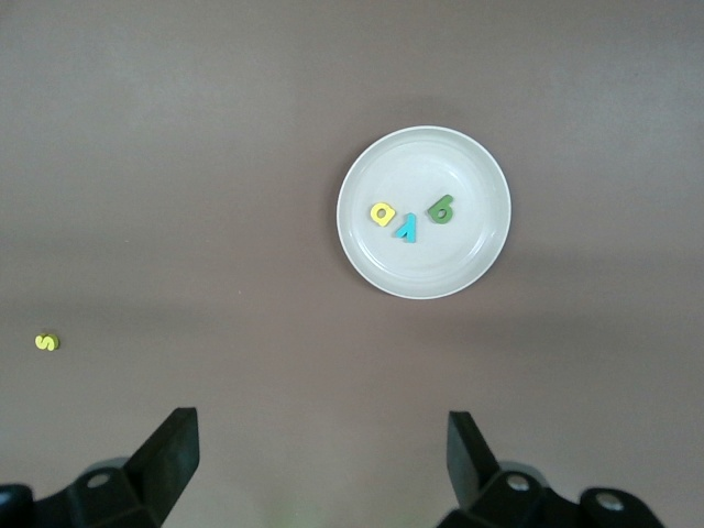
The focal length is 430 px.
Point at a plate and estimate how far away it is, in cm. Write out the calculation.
Pixel: (424, 211)
Edges: (336, 212), (510, 212)
Span in pixels = 510 - 336 = 174 px
True span: about 19.9 cm
Depth = focal length * true span / span in pixels = 430 * 19.9 / 174 = 49.2 cm
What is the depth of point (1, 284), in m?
0.541
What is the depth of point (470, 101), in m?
0.476
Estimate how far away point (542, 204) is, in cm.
50.0
